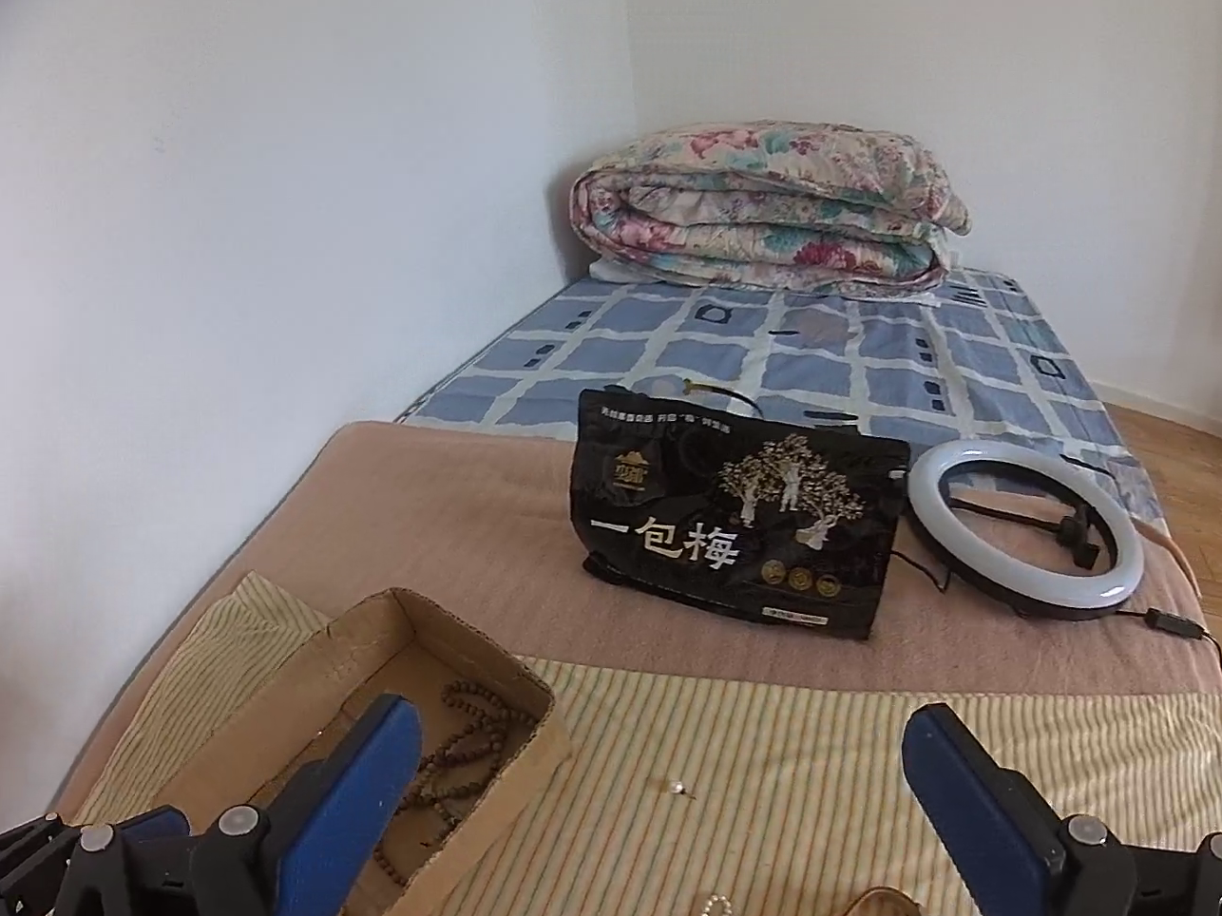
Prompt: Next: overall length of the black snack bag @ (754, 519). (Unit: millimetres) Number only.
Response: 234

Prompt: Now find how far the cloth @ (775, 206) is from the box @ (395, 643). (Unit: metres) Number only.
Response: 0.96

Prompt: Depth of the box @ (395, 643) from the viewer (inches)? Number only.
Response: 16

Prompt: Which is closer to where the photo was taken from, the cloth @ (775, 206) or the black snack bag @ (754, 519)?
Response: black snack bag

